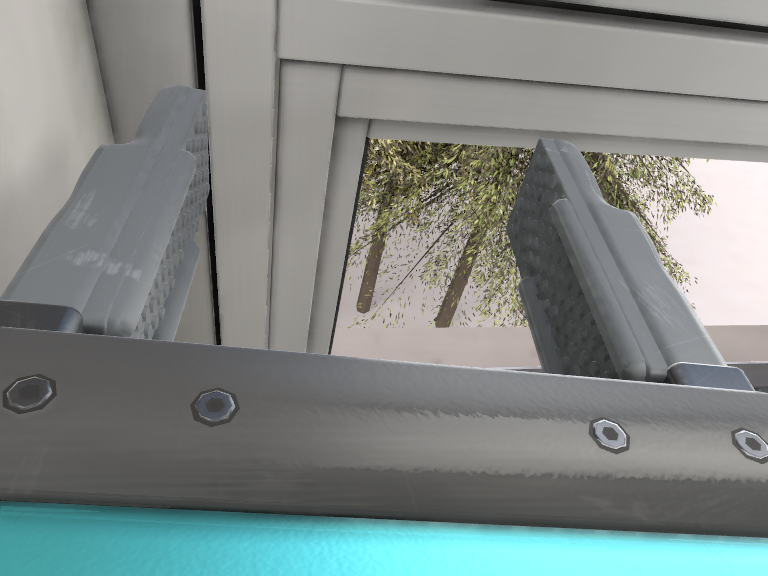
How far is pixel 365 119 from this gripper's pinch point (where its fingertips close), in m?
0.145

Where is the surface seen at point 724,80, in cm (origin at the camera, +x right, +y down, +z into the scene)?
(15.9, -9.7, 28.0)

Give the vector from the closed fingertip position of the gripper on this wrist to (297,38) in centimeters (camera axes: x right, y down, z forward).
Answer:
(-3.1, -6.8, 8.6)

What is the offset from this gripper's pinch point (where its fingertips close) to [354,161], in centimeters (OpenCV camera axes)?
(-1.2, -3.3, 15.4)

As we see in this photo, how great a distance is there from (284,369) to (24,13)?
0.156m

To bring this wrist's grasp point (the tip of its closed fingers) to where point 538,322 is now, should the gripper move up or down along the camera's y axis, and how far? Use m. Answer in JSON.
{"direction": "down", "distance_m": 0.038}

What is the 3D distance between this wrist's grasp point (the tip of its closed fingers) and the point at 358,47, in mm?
114

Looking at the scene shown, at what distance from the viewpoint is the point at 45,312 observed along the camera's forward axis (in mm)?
77

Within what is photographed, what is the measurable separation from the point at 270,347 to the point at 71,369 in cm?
34.5

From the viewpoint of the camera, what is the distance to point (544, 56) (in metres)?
0.258

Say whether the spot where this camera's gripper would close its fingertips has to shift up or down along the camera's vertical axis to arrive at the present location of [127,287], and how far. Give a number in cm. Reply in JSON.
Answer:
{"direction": "down", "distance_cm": 3.1}

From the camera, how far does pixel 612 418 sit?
6.9 cm

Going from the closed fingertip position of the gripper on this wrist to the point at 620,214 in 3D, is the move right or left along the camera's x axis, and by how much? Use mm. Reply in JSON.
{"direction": "right", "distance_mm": 52}

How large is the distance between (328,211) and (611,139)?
6.12 inches

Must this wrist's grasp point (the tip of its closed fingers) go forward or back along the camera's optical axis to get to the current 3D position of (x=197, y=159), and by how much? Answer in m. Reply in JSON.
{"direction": "back", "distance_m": 0.018}

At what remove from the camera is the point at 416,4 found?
23.4 cm

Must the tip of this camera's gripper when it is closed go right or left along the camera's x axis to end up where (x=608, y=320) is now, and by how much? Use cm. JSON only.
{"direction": "right", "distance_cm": 4.1}

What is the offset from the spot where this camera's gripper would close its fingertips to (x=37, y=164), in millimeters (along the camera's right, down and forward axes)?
(-98, -5, 24)

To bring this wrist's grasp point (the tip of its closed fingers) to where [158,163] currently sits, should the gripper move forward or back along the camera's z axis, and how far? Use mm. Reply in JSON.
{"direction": "back", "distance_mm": 40}

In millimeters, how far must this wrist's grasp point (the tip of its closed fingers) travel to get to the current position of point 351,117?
144
